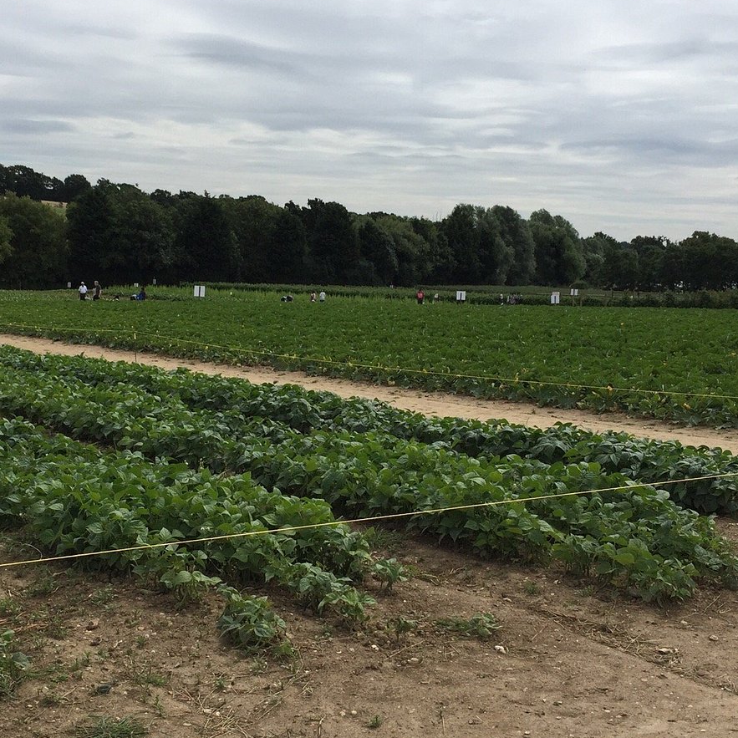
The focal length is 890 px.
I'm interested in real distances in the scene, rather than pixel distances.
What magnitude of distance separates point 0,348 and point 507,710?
2048 cm

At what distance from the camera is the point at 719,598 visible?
6554mm

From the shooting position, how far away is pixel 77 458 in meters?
9.16

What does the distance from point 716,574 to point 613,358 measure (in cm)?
1587

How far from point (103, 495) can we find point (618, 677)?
4.11 m

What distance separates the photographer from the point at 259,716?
15.2 ft

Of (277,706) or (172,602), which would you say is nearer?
(277,706)

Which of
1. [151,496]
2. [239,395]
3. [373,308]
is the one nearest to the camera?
[151,496]

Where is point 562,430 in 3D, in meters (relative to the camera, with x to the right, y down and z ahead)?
(2.33, 0.75, 10.78)

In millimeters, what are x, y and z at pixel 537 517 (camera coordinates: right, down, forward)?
(1319, 1167, 7004)

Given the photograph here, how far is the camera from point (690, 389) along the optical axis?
16.9 meters

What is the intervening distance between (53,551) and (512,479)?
407cm

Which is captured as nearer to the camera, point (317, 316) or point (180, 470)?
point (180, 470)

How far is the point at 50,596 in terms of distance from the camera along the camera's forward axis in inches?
245

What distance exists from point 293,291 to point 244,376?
56.5 m

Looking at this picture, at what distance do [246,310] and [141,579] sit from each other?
3701cm

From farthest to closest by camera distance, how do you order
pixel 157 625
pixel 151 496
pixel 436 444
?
pixel 436 444
pixel 151 496
pixel 157 625

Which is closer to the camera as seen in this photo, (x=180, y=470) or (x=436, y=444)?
(x=180, y=470)

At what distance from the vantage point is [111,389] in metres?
14.5

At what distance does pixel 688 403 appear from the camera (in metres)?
15.4

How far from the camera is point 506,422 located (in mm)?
11109

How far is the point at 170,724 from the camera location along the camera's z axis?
4.53 meters

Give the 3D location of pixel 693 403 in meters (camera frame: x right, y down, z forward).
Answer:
(5.53, 0.59, 15.43)
